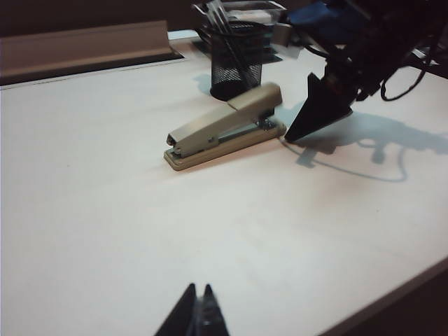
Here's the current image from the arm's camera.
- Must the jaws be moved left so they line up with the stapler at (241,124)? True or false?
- False
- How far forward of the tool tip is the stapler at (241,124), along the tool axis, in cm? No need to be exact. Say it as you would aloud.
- Twenty-eight centimetres
